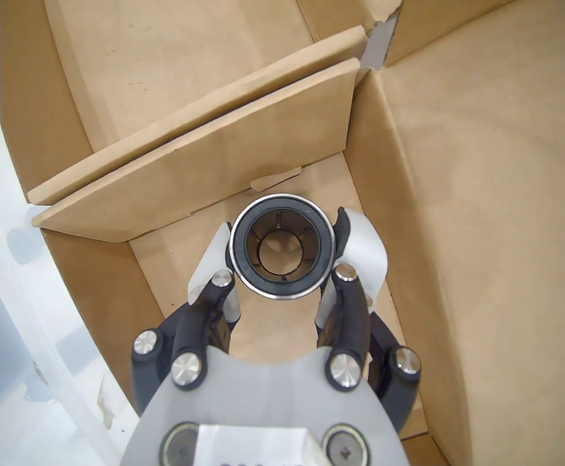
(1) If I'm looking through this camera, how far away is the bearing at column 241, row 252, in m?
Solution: 0.096m
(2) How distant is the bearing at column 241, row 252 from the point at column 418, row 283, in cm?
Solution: 9.4cm
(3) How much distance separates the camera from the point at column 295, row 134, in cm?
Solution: 11.7cm
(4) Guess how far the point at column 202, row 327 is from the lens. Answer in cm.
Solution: 7.0cm
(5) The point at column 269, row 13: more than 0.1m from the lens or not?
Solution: yes
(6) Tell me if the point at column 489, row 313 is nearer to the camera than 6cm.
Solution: no
